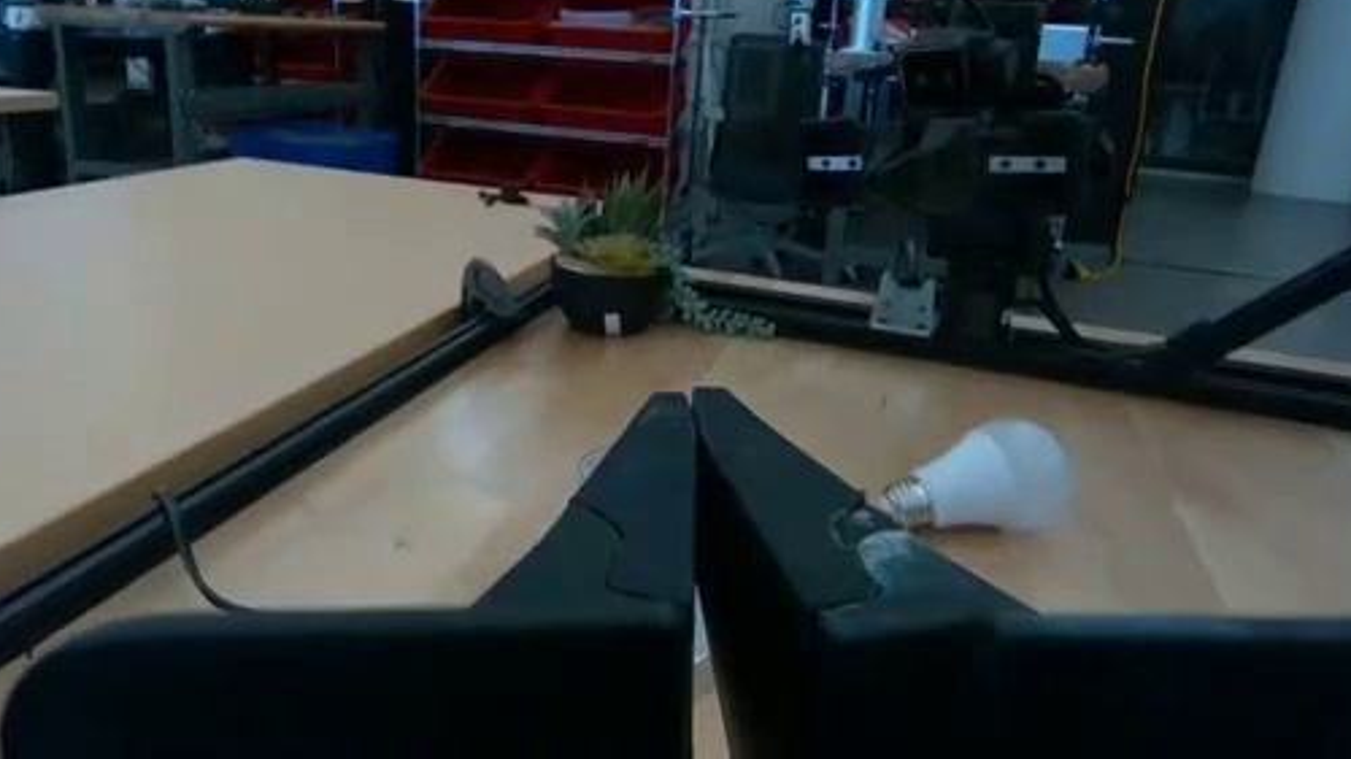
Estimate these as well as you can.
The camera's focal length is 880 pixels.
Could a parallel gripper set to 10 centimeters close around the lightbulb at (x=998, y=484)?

Yes.

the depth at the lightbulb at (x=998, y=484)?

About 17.8 inches from the camera.

